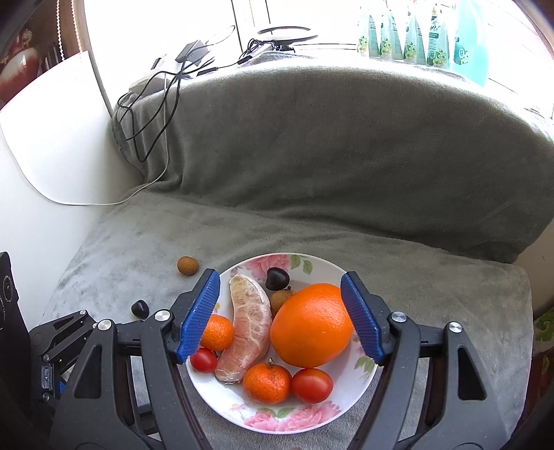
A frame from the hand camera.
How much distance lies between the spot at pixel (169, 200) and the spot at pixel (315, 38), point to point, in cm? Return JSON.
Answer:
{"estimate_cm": 64.5}
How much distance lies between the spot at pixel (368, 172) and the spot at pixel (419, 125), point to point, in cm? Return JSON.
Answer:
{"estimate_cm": 8.2}
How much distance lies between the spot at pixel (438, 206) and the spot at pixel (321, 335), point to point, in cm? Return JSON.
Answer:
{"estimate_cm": 20.0}
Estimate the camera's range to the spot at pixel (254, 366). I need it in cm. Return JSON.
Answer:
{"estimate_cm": 14.8}
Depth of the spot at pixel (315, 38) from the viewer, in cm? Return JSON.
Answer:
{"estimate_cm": 49.3}
